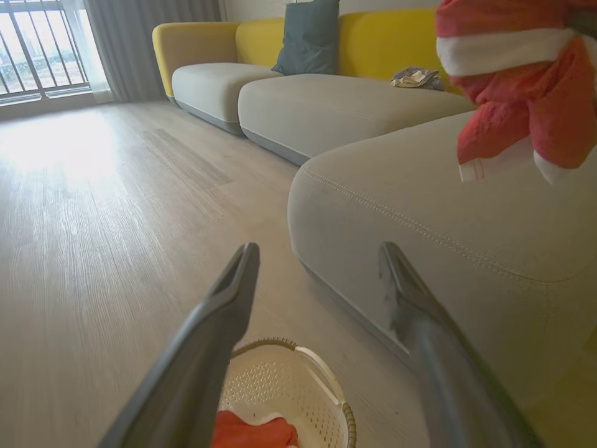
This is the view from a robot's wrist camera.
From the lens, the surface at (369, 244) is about 504 mm away.
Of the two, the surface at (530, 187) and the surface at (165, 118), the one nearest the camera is the surface at (530, 187).
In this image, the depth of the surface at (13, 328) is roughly 774 mm.
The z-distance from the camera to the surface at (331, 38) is 1660 mm.
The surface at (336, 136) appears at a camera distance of 1151 mm.
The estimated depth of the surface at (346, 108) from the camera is 1084 mm.
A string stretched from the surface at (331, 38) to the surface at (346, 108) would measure 844 mm.
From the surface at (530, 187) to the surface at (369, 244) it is 266 mm.
